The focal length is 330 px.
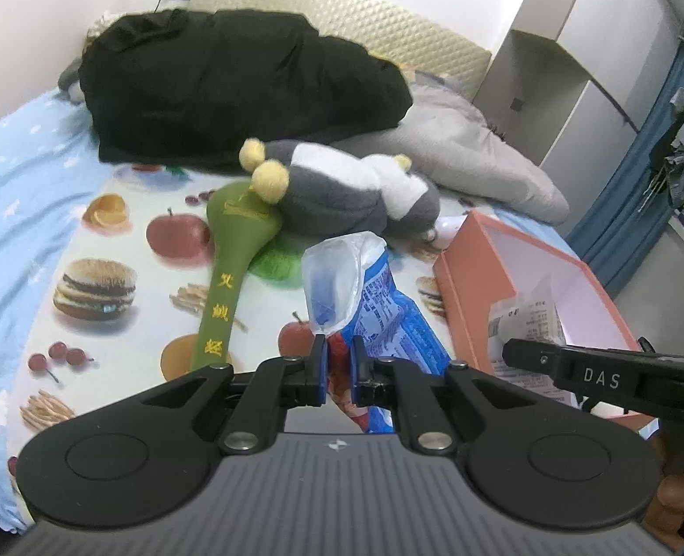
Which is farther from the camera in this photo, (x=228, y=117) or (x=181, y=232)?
(x=228, y=117)

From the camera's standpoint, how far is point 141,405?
6.6cm

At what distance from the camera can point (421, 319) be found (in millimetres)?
229

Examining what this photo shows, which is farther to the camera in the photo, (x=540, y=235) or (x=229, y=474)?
(x=540, y=235)

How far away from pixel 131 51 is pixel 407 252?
0.577m

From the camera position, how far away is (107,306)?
0.857ft

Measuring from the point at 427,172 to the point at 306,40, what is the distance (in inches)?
15.21

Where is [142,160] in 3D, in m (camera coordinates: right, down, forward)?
(-0.319, -0.184, 0.429)

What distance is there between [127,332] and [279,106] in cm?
41.4

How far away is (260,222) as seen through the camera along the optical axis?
368 millimetres

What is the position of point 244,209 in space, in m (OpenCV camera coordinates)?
(-0.113, -0.079, 0.366)

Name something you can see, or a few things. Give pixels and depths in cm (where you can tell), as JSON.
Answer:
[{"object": "blue-and-white printed plastic snack bag", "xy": [375, 307], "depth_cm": 17.7}, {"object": "heaped black garment", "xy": [235, 83], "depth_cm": 45.1}, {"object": "fruit-and-burger printed bed sheet", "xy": [99, 237], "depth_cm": 31.0}, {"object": "grey padded cover", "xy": [463, 136]}]

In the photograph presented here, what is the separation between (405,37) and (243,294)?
6.002ft

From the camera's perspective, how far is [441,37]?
146.2 cm

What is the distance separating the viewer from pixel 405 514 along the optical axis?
0.042 meters

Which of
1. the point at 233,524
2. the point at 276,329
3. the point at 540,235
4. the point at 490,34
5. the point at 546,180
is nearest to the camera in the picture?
the point at 233,524

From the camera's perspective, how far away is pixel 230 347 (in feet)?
0.959

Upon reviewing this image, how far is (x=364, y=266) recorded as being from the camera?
17.3 centimetres
